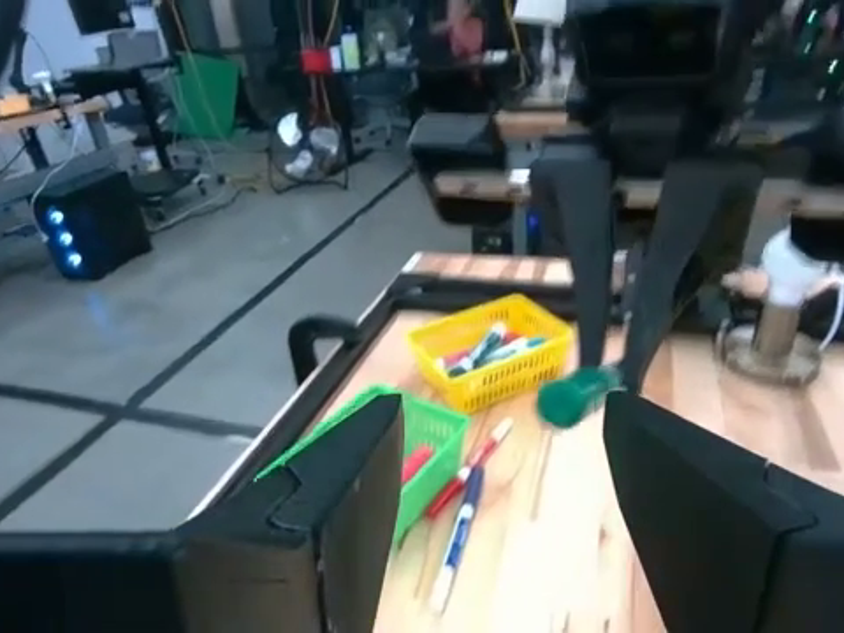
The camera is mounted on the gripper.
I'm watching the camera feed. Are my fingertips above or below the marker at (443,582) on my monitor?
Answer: The fingertips appear above the marker at (443,582) in the photo.
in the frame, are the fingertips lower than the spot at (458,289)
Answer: Yes.
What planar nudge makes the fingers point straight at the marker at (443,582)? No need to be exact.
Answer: 2 cm left and 26 cm down, then it's aligned.
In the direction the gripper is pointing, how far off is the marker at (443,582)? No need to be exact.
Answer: The marker at (443,582): 23 cm.
